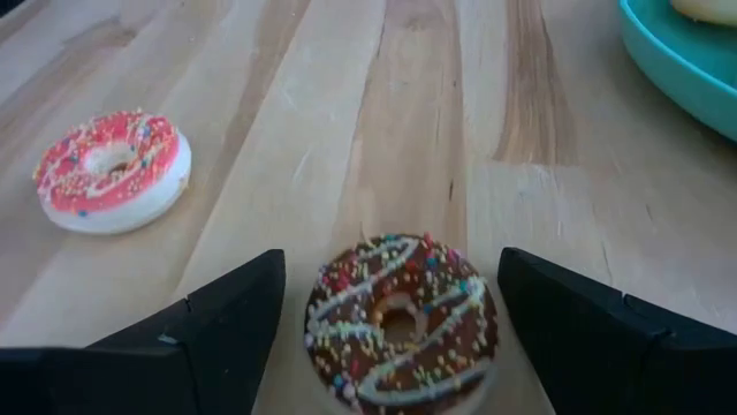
> Starting above the pink donut at (109,171), does the gripper need to move left in the image to reach the brown donut at (401,321)?
No.
> If a gradient fades the image to black at its bottom edge, which of the brown donut at (401,321) or the pink donut at (109,171) would be dimmed more?
The brown donut.
> Which direction should the brown donut at (401,321) be nudged, right or left, to bring it sideways toward the pink donut at (109,171) in the picture?
Left.
